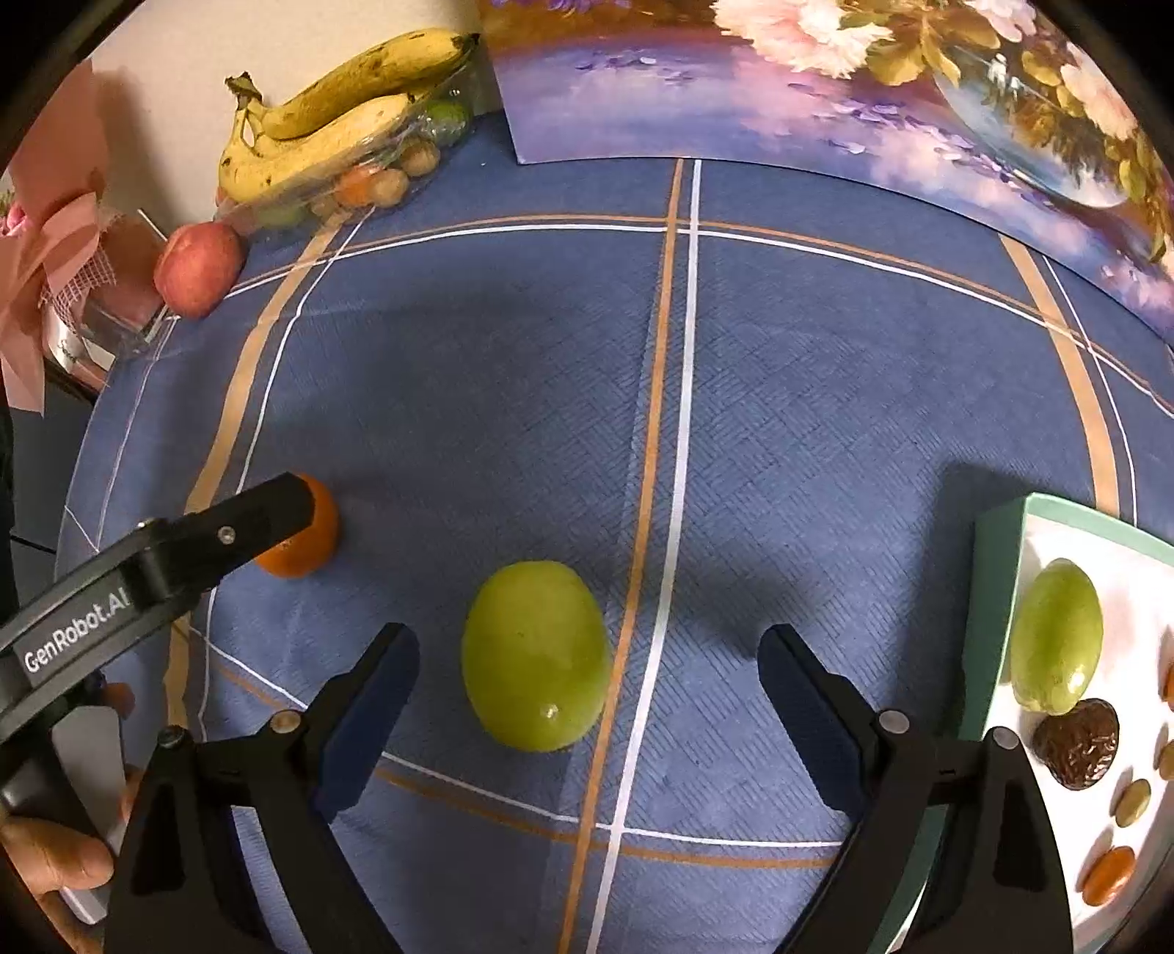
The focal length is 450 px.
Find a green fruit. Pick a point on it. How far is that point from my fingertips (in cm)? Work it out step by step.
Where the fingertips would meet: pixel (588, 628), depth ≈ 12.9 cm
Green fruit: pixel (536, 650), depth ≈ 10.0 cm
Forward = object depth - fingertip depth = 10.0 - 12.9 = -2.9 cm
Right of the fingertips ≈ -1.2 cm
Down from the fingertips ≈ -0.3 cm
Straight-line distance = √(forward² + right² + down²) = √((-2.9)² + (-1.2)² + (-0.3)²) = 3.2 cm
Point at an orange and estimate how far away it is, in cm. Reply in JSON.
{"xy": [295, 558], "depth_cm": 13.4}
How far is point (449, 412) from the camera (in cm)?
15.7
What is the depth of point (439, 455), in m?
0.153
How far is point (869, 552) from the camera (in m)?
0.119
